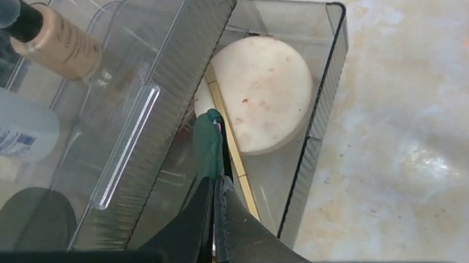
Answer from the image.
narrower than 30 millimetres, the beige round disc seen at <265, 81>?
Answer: no
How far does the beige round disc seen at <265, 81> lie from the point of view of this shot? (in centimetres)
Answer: 28 centimetres
